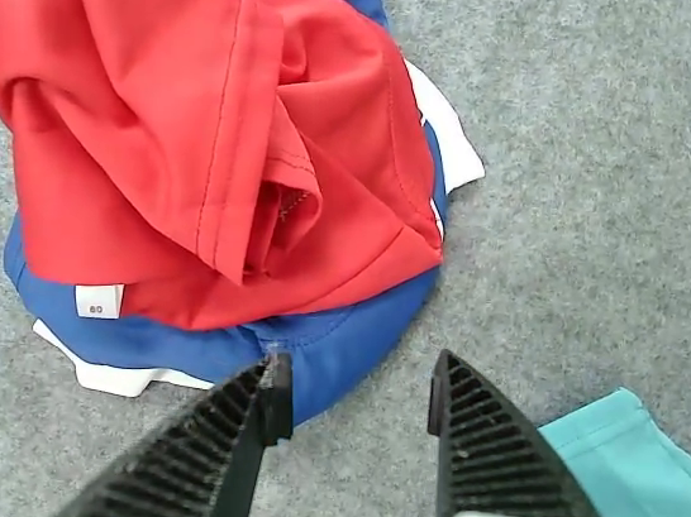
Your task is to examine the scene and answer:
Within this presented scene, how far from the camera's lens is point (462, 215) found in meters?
0.304

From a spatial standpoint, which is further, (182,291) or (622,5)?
(622,5)

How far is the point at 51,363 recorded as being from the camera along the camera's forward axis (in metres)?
0.287

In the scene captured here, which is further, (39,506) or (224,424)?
(39,506)

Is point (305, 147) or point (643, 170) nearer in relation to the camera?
point (305, 147)

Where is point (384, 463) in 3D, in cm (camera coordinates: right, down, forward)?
(1.9, 10.4, 29.3)

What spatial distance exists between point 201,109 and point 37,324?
17.0cm

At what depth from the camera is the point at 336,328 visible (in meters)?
0.258

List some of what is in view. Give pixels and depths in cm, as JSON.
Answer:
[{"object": "red shirt", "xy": [171, 129], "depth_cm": 18.2}, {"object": "blue shirt", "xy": [351, 343], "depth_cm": 26.0}, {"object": "white shirt", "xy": [444, 129], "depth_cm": 29.8}]

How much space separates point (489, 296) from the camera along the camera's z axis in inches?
11.89

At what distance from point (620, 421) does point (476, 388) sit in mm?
200

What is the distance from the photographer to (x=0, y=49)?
179mm

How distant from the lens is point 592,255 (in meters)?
0.306

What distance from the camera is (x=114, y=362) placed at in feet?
0.815

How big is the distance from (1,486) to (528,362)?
0.900 ft

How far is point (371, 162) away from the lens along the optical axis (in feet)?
0.838

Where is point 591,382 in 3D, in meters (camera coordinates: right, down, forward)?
(0.125, 0.063, 0.302)

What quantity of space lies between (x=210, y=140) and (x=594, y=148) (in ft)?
0.704
